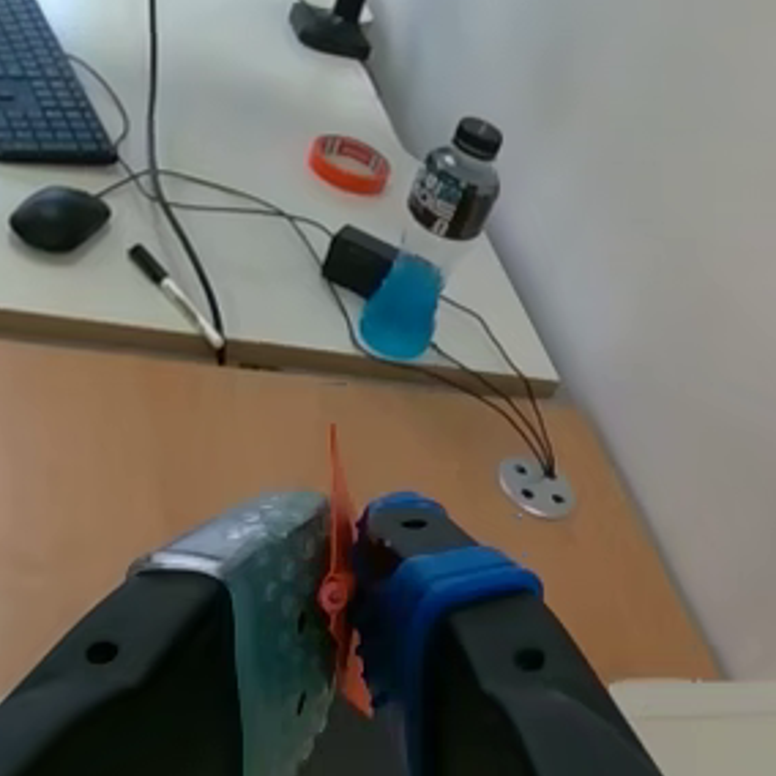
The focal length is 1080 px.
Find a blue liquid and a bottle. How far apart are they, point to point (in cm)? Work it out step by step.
Blue liquid: pixel (400, 310), depth ≈ 96.6 cm
Bottle: pixel (454, 187), depth ≈ 87.1 cm
Difference in the image plane ≈ 9.6 cm
Depth difference = 96.6 − 87.1 = 9.5 cm
Total distance = √(difference in the image plane² + depth difference²) = √(9.6² + 9.5²) = 13.5 cm
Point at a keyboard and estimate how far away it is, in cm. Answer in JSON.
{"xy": [31, 102], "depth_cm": 102.3}
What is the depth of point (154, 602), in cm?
9.8
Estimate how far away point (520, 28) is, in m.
1.197
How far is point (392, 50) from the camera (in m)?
1.506
